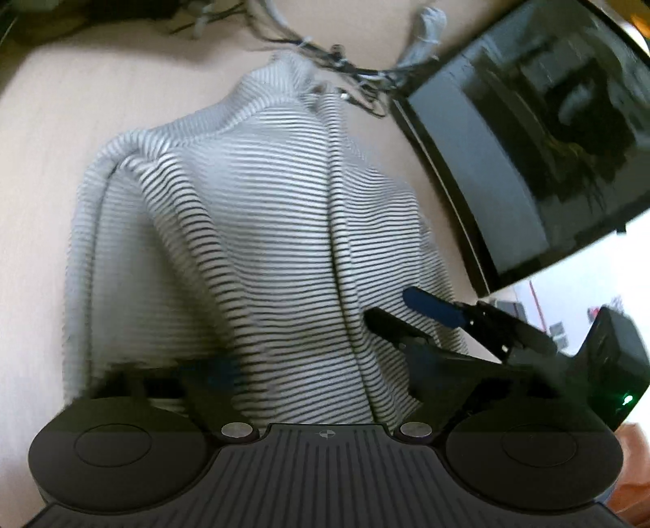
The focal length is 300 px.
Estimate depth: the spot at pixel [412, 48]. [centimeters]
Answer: 38.9 cm
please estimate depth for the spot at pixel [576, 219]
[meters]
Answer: 0.256 m
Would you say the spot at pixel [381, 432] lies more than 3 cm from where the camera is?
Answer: Yep
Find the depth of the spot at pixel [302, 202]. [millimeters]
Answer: 191 mm
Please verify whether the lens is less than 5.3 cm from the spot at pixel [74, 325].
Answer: Nope
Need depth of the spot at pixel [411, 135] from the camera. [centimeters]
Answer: 42.7 cm
